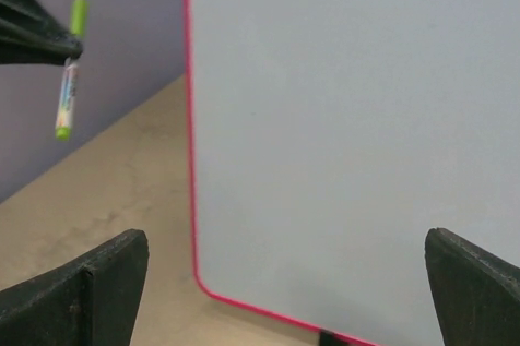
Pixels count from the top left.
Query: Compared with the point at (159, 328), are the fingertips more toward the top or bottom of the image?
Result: top
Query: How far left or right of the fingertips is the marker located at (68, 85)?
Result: 176 mm left
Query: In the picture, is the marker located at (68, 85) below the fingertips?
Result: no
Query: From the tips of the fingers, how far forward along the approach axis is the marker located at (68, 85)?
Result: 219 mm
